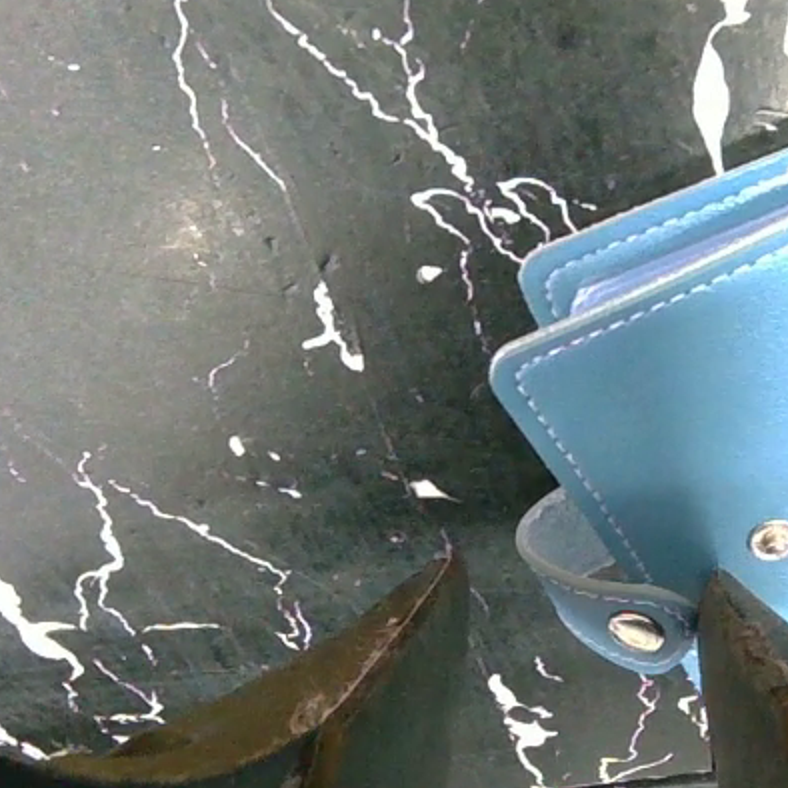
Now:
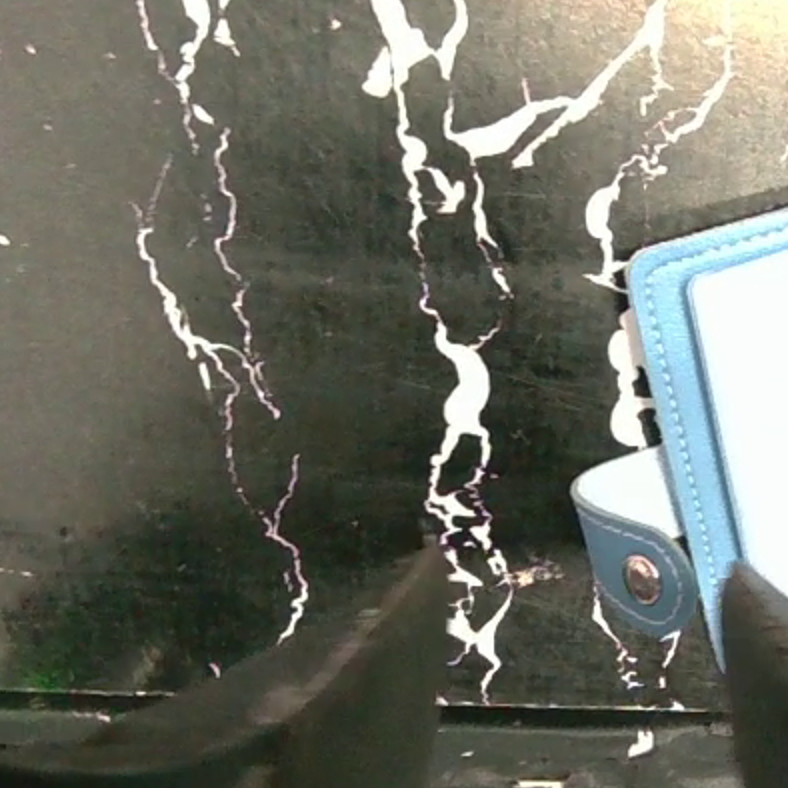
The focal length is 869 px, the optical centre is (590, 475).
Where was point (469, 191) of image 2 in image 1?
out of view
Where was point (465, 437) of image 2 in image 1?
out of view
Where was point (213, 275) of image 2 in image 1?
out of view
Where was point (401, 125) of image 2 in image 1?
out of view
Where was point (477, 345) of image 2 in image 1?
out of view
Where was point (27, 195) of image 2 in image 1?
out of view
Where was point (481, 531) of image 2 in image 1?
out of view
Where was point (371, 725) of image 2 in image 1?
on the gripper
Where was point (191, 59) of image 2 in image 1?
out of view
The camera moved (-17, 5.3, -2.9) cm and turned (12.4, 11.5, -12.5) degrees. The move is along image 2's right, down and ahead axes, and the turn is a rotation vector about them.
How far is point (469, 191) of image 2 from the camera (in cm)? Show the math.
Match in image 1: out of view, so can't triangulate
Depth by eye ≈ 15.8 cm
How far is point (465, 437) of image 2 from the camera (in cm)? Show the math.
Match in image 1: out of view, so can't triangulate
Depth by eye ≈ 17.8 cm
